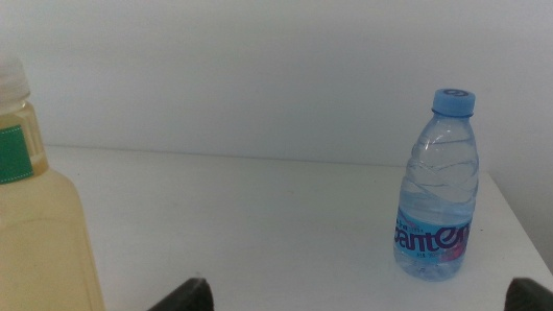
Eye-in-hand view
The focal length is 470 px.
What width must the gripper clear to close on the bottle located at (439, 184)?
about 5.8 centimetres
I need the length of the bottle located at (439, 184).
about 16.0 centimetres
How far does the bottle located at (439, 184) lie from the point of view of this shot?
about 37.0 centimetres
